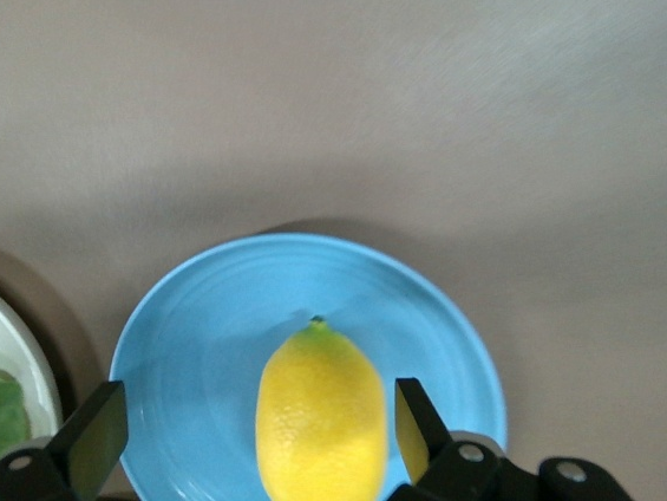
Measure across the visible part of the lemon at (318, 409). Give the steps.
Physical size ≈ 5.7 cm
Edges: (256, 409), (385, 409)
Size in the image = 385 − 256 = 129 px
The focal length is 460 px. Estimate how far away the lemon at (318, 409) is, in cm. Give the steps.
Depth = focal length × physical size ÷ size in the image = 460 × 5.7 ÷ 129 = 20.3 cm
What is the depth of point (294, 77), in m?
0.226
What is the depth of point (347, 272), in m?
0.227
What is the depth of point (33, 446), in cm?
11.4
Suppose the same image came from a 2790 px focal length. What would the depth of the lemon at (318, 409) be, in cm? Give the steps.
Depth = focal length × physical size ÷ size in the image = 2790 × 5.7 ÷ 129 = 123.3 cm
